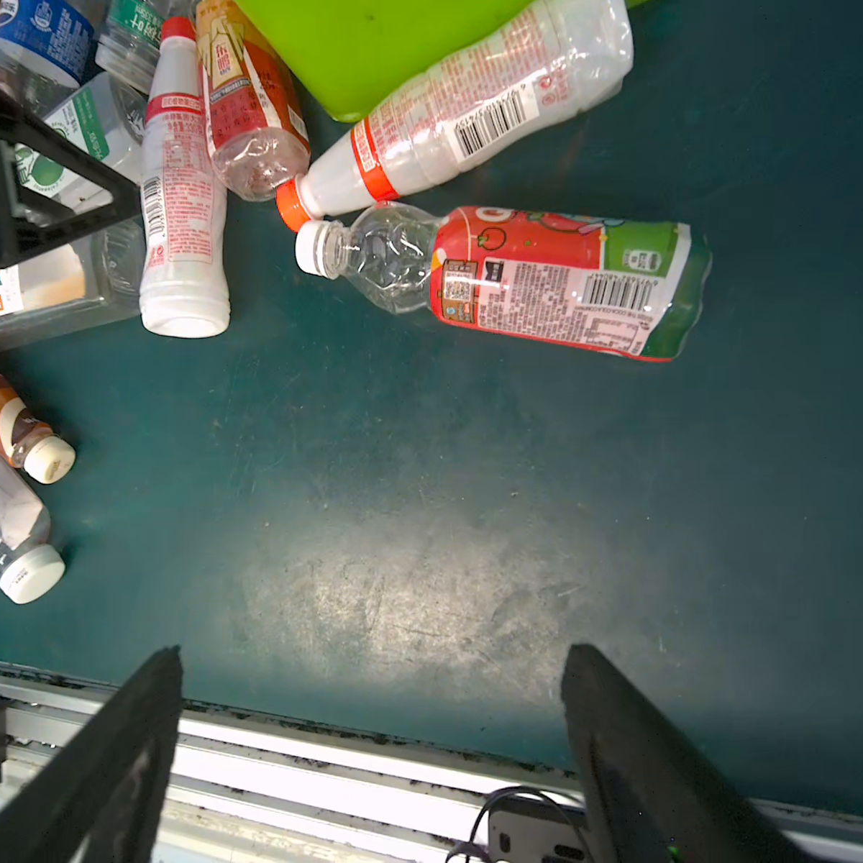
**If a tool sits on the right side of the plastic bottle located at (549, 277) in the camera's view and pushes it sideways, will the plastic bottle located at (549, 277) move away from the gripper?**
No

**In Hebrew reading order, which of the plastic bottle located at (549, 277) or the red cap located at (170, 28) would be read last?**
The red cap

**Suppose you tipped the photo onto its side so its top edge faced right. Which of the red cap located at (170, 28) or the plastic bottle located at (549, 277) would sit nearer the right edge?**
The red cap

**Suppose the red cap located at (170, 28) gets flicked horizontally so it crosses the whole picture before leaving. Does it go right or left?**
Right

